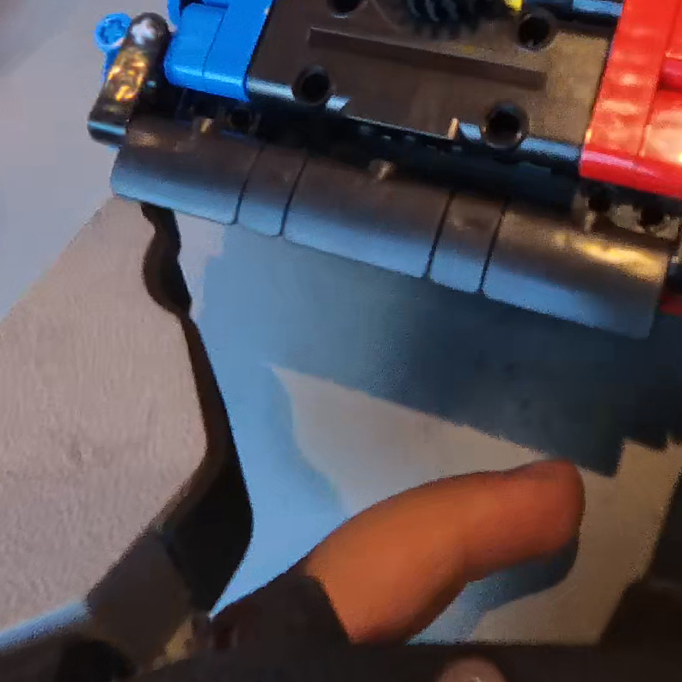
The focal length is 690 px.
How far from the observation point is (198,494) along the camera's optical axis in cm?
7.6

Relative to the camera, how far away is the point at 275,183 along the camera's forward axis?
0.106 meters

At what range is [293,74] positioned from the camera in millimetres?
102

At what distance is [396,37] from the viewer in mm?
98

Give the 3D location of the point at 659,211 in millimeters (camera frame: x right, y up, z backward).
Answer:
(46, 19, -90)

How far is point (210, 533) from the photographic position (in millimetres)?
78

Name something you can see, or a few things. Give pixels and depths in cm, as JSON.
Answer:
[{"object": "grey bench", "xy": [27, 199], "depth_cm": 20.2}]

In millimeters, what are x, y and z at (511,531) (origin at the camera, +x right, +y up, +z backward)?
(28, -29, -114)

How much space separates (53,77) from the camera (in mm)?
207

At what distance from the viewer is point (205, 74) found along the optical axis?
0.108 m

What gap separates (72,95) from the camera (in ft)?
0.668
